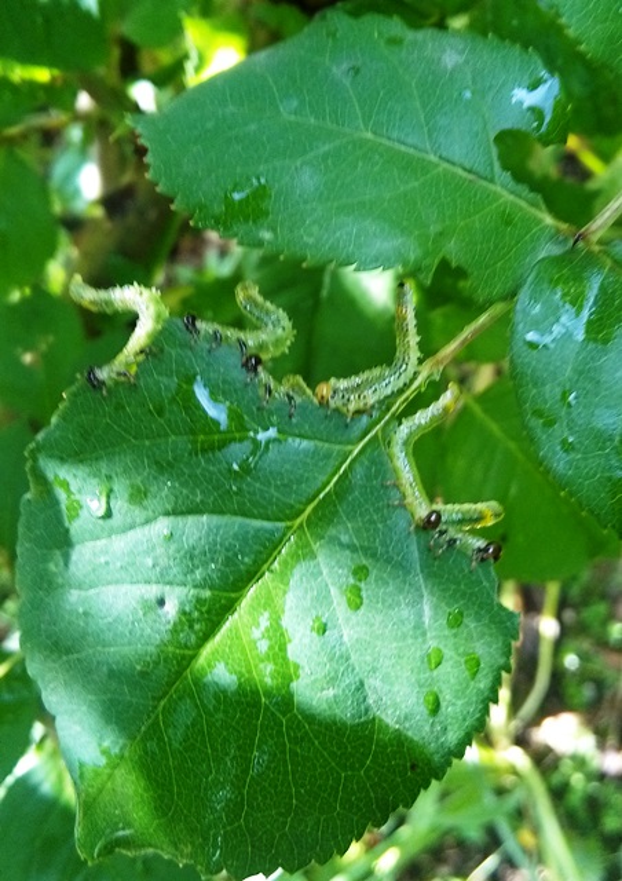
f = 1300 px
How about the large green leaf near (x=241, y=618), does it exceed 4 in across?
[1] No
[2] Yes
[1] No
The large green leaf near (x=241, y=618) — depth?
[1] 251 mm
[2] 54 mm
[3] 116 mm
[3] 116 mm
